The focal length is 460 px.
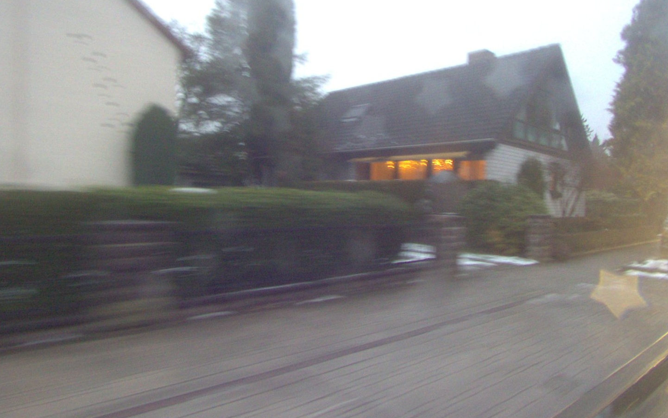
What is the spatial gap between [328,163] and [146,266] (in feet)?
53.1

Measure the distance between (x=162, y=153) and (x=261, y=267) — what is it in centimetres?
1052

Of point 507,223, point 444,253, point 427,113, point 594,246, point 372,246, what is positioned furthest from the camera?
point 427,113

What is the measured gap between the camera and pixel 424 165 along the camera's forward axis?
2014 cm

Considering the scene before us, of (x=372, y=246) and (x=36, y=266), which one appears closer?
(x=36, y=266)

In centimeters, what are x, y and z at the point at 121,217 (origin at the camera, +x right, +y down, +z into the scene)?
(-246, 9, 515)

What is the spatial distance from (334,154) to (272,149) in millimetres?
3383

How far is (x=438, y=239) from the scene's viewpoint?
9037 millimetres

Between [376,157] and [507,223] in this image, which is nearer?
[507,223]

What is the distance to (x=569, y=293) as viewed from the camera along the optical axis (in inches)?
313

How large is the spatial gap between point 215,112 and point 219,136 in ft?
11.9

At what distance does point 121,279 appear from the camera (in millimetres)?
4573

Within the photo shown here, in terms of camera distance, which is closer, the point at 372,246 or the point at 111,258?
the point at 111,258

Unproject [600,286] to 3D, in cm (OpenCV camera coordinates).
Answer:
(482, 135, 868)

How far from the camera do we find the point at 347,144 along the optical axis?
2119 centimetres

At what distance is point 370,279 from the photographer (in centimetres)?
745

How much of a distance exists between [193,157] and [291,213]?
2230 cm

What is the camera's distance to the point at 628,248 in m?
16.1

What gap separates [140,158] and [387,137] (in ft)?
33.3

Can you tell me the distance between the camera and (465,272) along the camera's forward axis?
30.7 feet

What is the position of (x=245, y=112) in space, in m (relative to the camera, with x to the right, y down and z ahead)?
(-4.20, -4.37, 21.44)

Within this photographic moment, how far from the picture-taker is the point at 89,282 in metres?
4.91

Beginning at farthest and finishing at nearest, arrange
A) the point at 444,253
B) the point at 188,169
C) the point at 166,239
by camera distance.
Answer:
1. the point at 188,169
2. the point at 444,253
3. the point at 166,239
